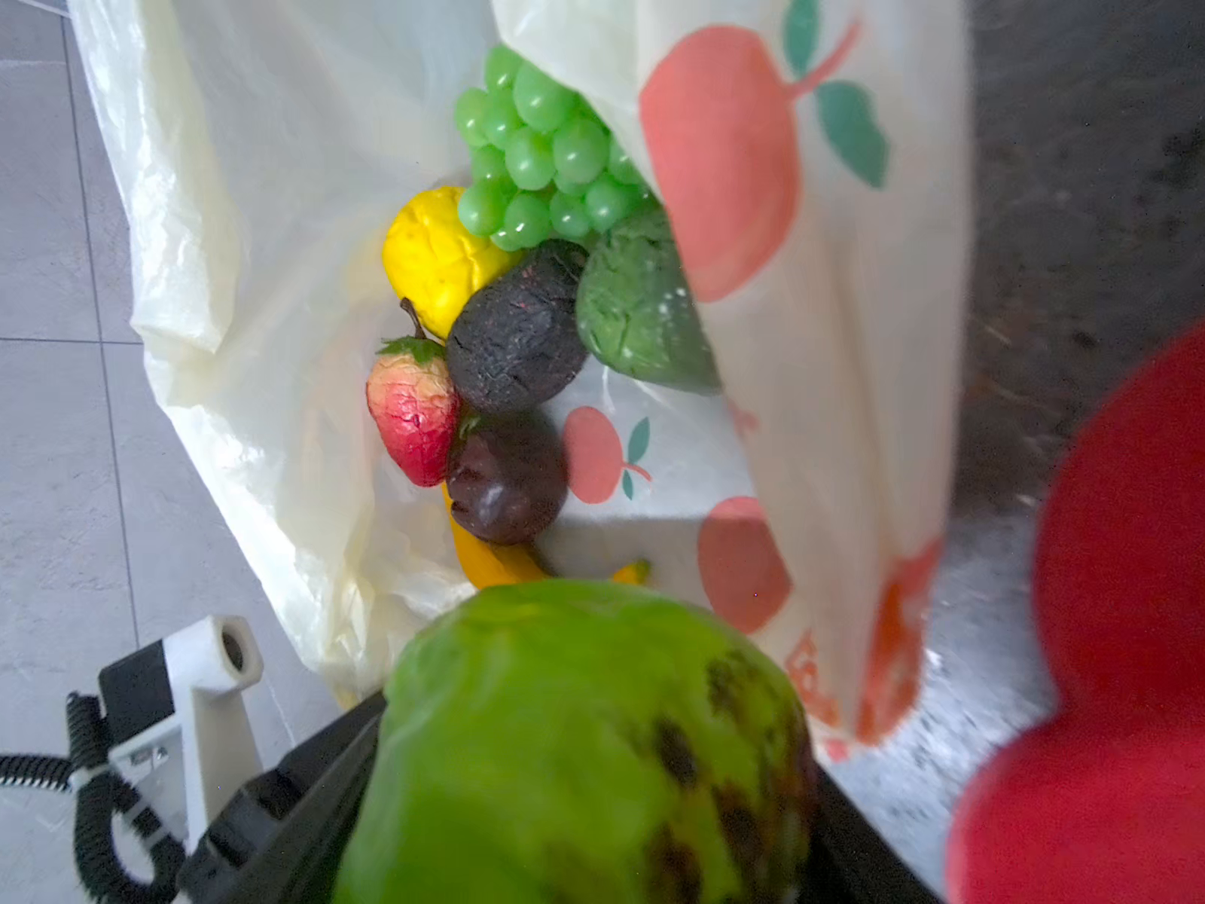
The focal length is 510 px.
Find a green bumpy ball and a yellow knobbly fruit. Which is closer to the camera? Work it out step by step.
Green bumpy ball: pixel (596, 764), depth ≈ 5.6 cm
Yellow knobbly fruit: pixel (440, 261), depth ≈ 23.2 cm
Depths: 5.6 < 23.2
Closer to the camera: green bumpy ball
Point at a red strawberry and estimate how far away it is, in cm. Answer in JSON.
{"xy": [410, 384], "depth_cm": 24.0}
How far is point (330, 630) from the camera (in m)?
0.199
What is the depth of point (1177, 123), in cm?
10.5
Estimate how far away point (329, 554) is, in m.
0.199
